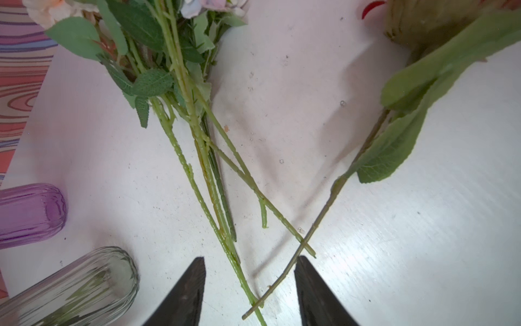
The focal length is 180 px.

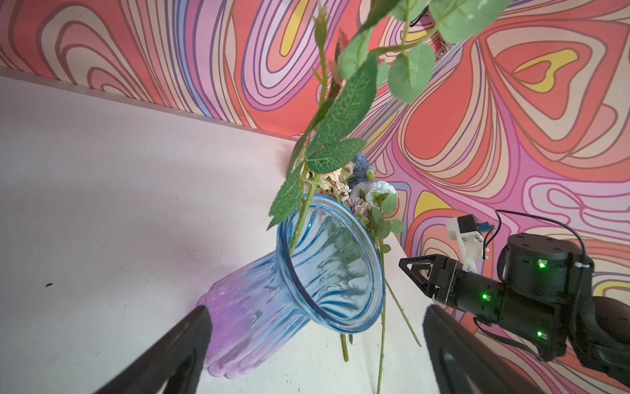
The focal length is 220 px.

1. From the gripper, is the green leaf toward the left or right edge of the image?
right
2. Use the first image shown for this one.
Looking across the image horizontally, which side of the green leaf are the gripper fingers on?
right
